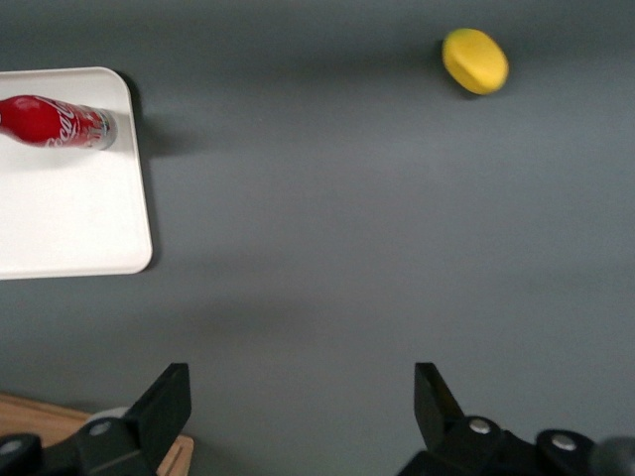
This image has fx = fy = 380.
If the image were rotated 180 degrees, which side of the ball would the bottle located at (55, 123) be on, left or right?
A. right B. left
A.
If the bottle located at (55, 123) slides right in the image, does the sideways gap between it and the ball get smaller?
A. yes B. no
A.
